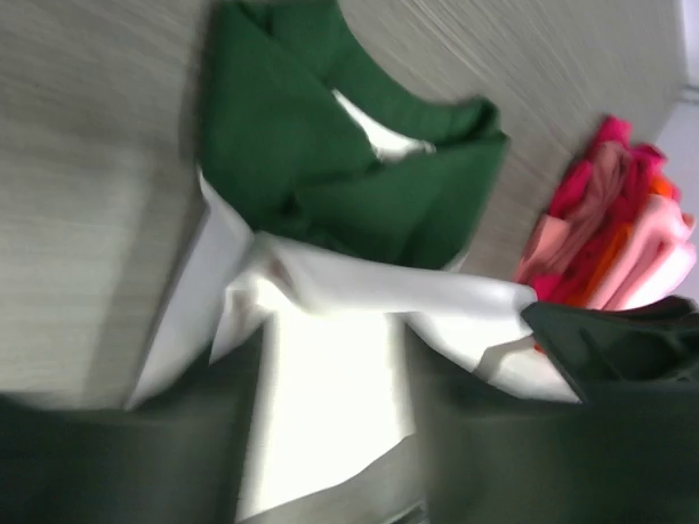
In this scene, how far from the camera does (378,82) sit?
0.224m

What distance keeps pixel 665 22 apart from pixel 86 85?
0.575 metres

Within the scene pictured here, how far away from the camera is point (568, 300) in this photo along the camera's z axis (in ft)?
1.629

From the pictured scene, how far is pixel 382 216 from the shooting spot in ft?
0.874

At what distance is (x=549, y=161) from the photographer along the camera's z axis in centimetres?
43.1

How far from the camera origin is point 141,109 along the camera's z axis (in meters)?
0.159

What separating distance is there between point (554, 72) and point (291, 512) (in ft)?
1.408

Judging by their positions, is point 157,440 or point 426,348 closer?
point 157,440

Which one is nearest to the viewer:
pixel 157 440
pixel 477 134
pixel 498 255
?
pixel 157 440

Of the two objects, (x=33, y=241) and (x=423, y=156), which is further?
(x=423, y=156)

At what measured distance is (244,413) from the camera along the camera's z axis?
0.090 meters

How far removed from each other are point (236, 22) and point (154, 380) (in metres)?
0.166

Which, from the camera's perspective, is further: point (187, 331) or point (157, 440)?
point (187, 331)

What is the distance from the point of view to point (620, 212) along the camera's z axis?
460mm

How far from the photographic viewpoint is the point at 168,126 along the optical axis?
0.168 meters

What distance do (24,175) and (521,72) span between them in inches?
12.22

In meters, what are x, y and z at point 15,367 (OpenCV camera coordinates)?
(-0.128, 0.040, 0.169)

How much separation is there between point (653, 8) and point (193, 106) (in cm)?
48.7

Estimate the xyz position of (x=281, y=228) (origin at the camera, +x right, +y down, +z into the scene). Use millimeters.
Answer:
(-32, -16, 214)

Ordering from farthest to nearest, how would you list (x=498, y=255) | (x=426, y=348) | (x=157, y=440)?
(x=498, y=255), (x=426, y=348), (x=157, y=440)

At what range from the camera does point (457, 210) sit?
31.4 cm

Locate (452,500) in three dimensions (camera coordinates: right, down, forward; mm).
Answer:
(16, 37, 69)

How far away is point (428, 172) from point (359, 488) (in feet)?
1.177
